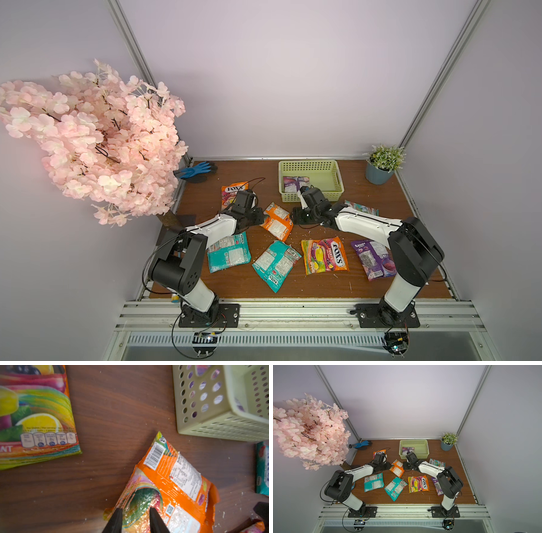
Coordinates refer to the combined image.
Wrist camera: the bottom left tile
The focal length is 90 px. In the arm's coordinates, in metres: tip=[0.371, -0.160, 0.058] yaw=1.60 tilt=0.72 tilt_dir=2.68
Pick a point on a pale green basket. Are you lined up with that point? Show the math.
Pale green basket: at (204, 427)
Spot straight below the gripper: (128, 502)
Offset right in the image ~ 0.112 m
Offset up in the image ~ 0.095 m
Image right, in the arm's axes = (cos(yaw), sin(yaw)) = (cos(1.60), sin(1.60)) = (-0.029, 1.000)
Image up, in the arm's axes = (-sin(yaw), cos(yaw)) = (-1.000, -0.029)
Move = offset right * image right + offset up * image up = 0.112 * (-0.029, 1.000) + 0.095 * (-1.000, -0.029) = (-0.098, 0.109) m
New position = tip + move = (0.371, -0.160) + (-0.098, 0.109) = (0.273, -0.051) m
Distance to move = sqrt((-0.098)**2 + 0.109**2) = 0.147 m
Lined up (within 0.02 m)? 0.147 >= 0.02, so no
